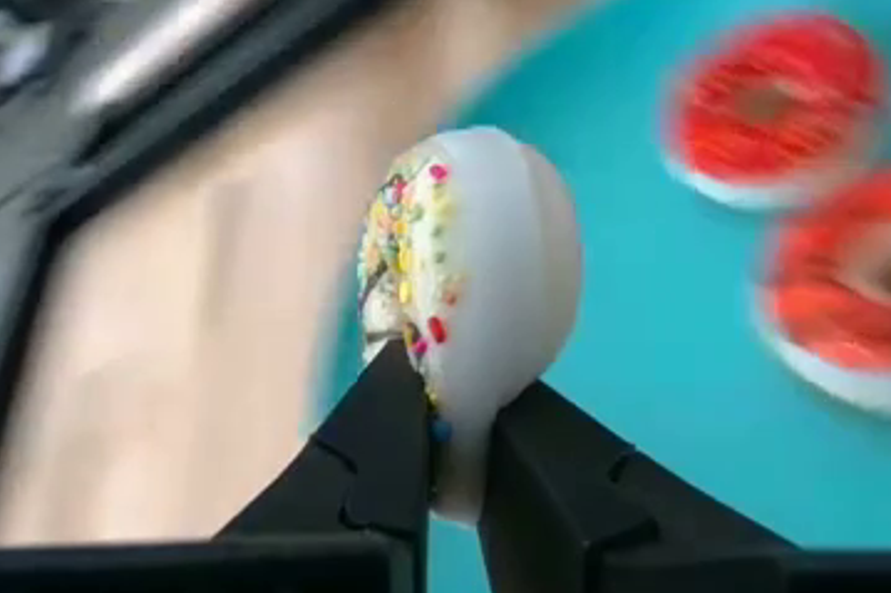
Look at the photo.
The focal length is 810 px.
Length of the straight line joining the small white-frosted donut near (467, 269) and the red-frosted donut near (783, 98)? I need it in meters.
0.122 meters

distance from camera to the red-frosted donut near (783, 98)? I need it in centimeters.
17.5 centimeters

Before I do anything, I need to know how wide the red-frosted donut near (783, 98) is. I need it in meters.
0.045 meters

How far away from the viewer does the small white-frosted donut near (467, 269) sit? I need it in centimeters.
8.7 centimeters

